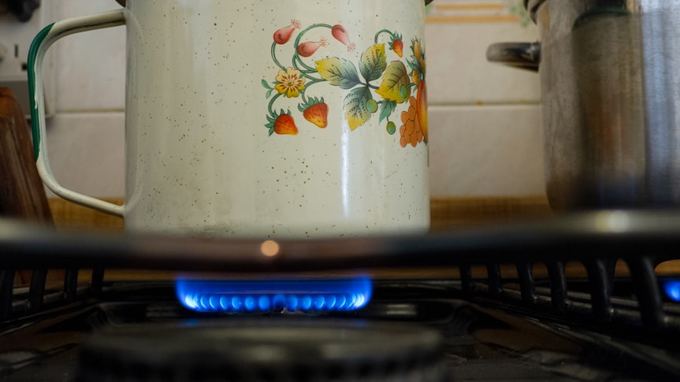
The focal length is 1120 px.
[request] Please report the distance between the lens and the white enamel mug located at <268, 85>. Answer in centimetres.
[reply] 43.8 cm.
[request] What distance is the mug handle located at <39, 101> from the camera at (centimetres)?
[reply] 48.8 cm.
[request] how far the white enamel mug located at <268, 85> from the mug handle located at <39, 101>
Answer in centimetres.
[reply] 11.2 cm.
